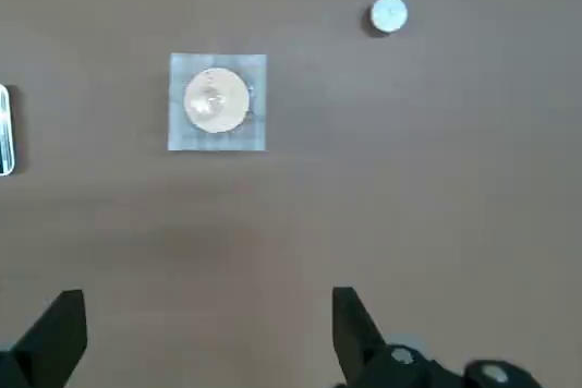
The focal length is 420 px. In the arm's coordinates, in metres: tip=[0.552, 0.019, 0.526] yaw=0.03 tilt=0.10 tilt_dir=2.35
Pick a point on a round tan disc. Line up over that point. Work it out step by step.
Round tan disc: at (216, 97)
Spot straight below the gripper: (252, 162)
Offset right in the picture ≈ -0.042 m
Offset up in the picture ≈ 0.096 m
Picture right, in the arm's axes = (cos(yaw), sin(yaw)) = (cos(0.03), sin(0.03)) = (1.000, 0.030)
Picture up, in the arm's axes = (-sin(yaw), cos(yaw)) = (-0.030, 1.000)
Move = offset right × picture right + offset up × picture up = -0.042 × (1.000, 0.030) + 0.096 × (-0.030, 1.000) = (-0.045, 0.095) m
Target = tip + move = (0.552, 0.019) + (-0.045, 0.095) = (0.507, 0.114) m
Length of the move = √((-0.045)² + 0.095²) = 0.105 m
Lined up before the move (within 0.02 m)? 0.105 ≥ 0.02, so no
